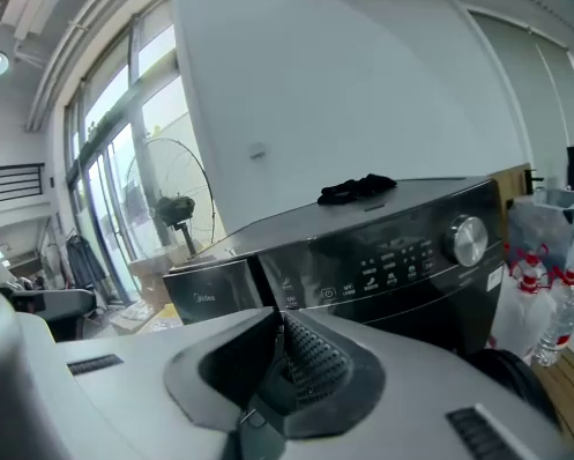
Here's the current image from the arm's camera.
From the camera's viewpoint, is the surface at (266,198) closer in than the surface at (215,262)?

no

Work out whether the surface at (284,186) or the surface at (359,313) is the more distant one.

the surface at (284,186)

How far does the surface at (215,262) sit from the surface at (284,186)?

31.8 in

Distance of the surface at (252,179) from the lens?

40.3 in

which one closer to camera, the surface at (191,309) or the surface at (419,109)?

the surface at (191,309)

